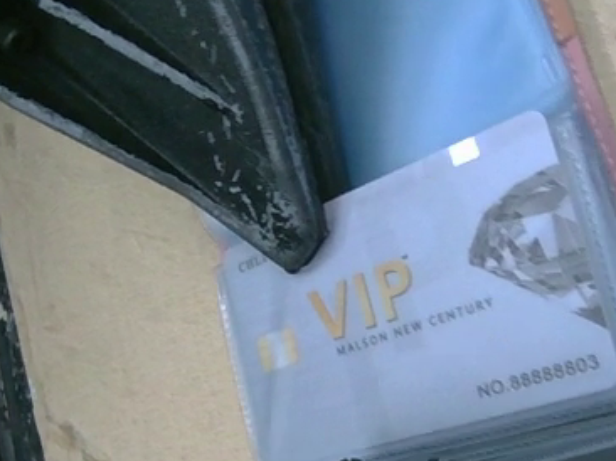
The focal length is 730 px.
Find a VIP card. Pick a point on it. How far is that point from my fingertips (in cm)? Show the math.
Where the fingertips would meet: pixel (396, 451), depth: about 14.8 cm
VIP card: pixel (438, 337), depth: about 14.9 cm
Ahead = object depth - fingertip depth = 14.9 - 14.8 = 0.1 cm
Right of the fingertips: about 0.9 cm
Down from the fingertips: about -2.3 cm
Total distance = sqrt(ahead^2 + right^2 + down^2) = sqrt(0.1^2 + 0.9^2 + (-2.3)^2) = 2.5 cm
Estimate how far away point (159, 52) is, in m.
0.14
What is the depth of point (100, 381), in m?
0.23
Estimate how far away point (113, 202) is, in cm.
21.9
